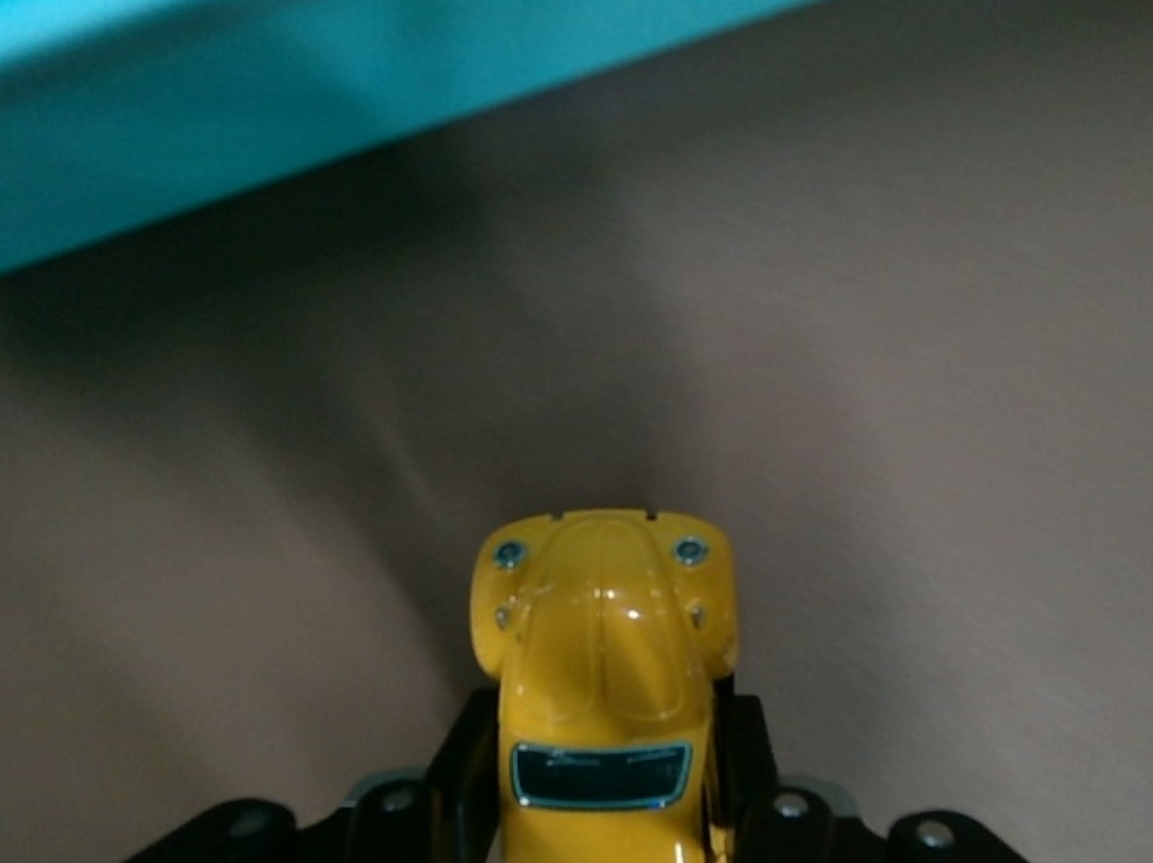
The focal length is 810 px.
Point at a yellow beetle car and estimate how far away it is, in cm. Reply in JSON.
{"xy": [601, 644], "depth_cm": 13.2}
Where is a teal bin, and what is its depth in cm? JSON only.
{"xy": [307, 61], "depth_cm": 10.9}
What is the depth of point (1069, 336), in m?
0.17
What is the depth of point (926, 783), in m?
0.20
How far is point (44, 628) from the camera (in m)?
0.18
